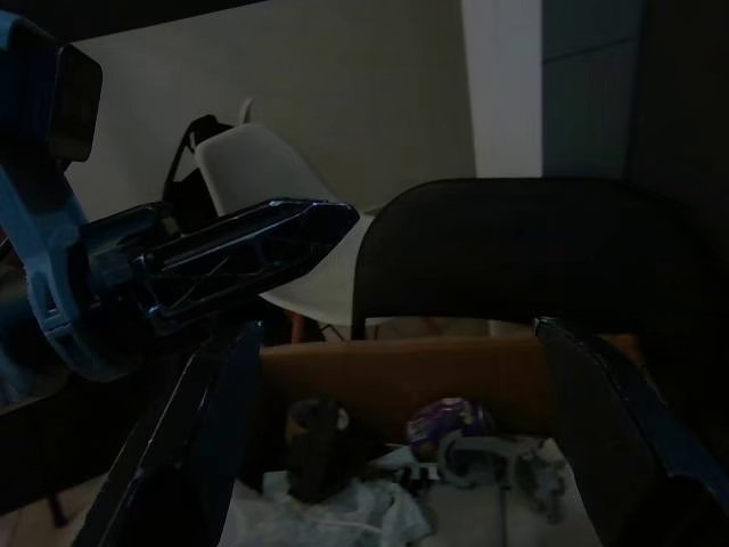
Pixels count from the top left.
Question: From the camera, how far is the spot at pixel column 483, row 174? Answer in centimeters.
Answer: 64.4 cm.

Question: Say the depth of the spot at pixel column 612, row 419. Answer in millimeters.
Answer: 77 mm.

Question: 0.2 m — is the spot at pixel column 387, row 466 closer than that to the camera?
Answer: No.

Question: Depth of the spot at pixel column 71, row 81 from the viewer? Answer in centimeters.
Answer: 16.1 cm.

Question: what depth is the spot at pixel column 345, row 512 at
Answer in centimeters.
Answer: 37.1 cm.

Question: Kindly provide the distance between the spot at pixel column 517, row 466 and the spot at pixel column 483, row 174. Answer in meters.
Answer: 0.378 m.

